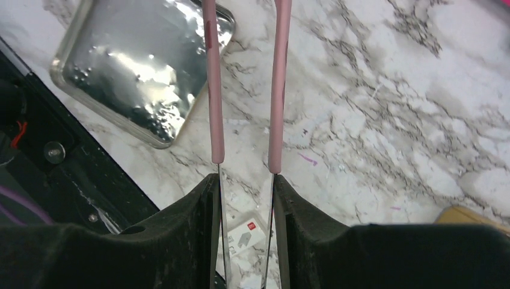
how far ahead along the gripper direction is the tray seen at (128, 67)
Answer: around 7.9 in
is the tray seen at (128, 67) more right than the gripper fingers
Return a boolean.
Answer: false
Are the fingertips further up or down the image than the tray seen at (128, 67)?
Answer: down
